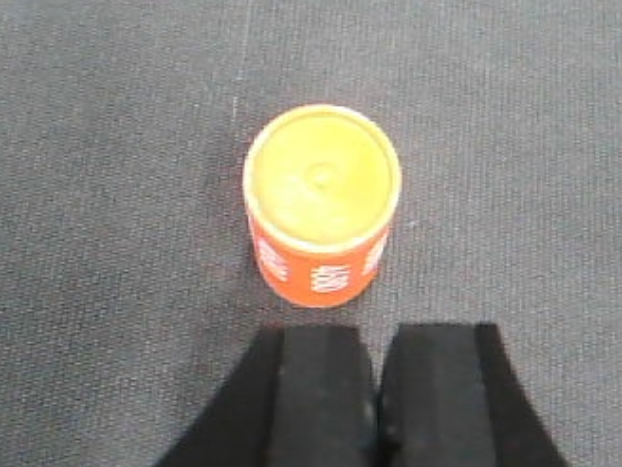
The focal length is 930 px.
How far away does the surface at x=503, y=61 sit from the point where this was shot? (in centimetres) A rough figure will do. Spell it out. thirty-six centimetres
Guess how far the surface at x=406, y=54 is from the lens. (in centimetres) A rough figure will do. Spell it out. thirty-six centimetres
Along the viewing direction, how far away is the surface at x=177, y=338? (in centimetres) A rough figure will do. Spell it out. thirty-three centimetres
